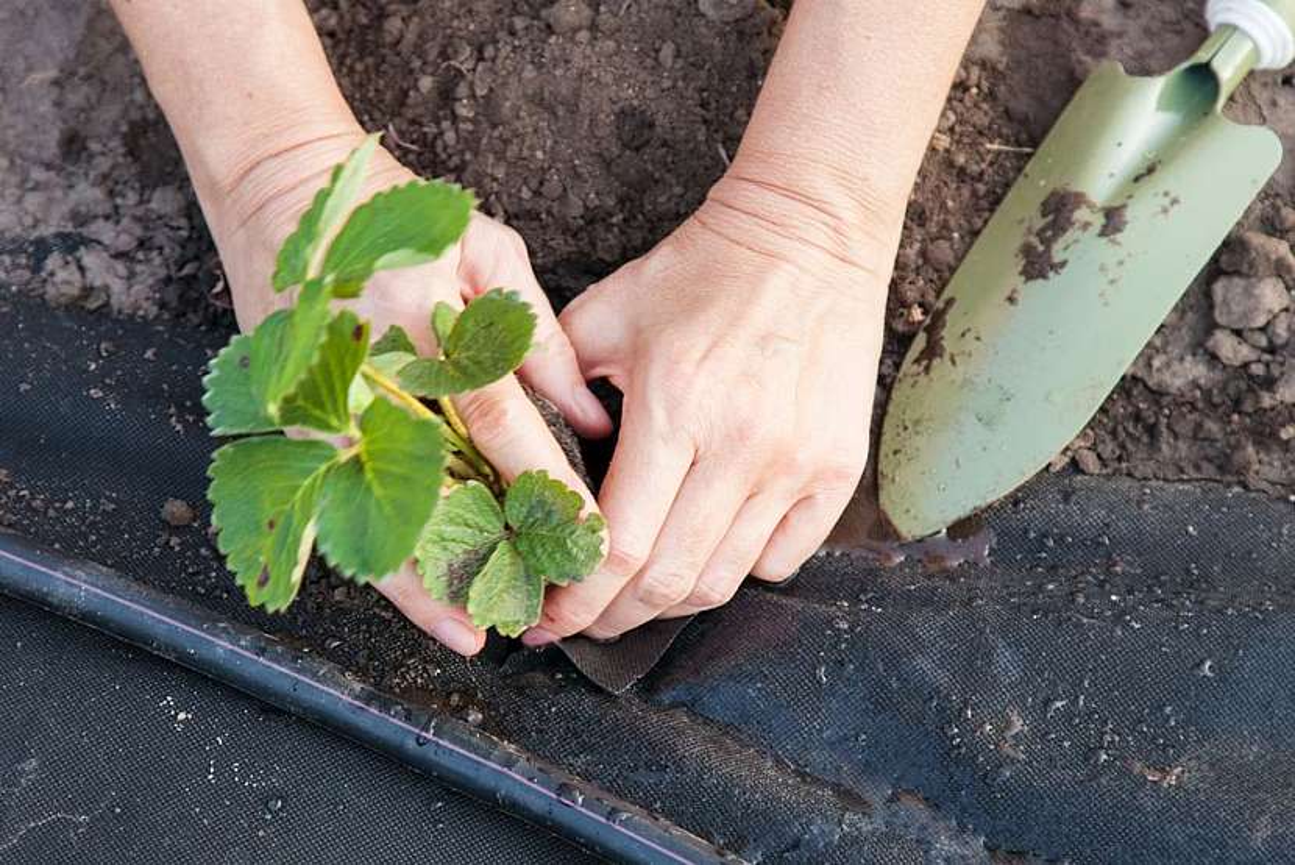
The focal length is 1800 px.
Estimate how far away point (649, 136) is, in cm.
55.6
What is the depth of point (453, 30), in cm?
57.1
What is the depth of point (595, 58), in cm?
55.9
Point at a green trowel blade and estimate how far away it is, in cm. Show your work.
Position in the image: (1071, 281)
Edges: (893, 520), (1244, 38)
Size in pixels = √((1244 − 893)² + (520 − 38)²) = 596 px
Physical size ≈ 18.0 cm
Depth = focal length × physical size ÷ size in pixels = 1800 × 18.0 ÷ 596 = 54.4 cm
